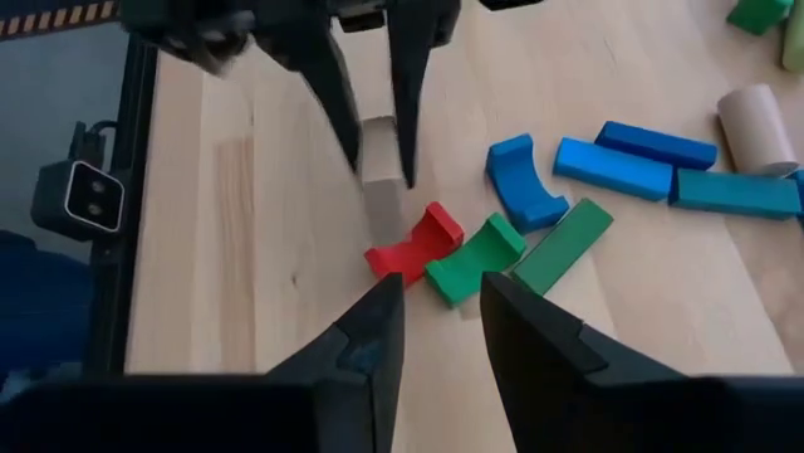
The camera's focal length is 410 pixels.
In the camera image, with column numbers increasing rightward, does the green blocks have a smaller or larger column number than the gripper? Larger.
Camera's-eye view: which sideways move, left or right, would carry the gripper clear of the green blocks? Left.
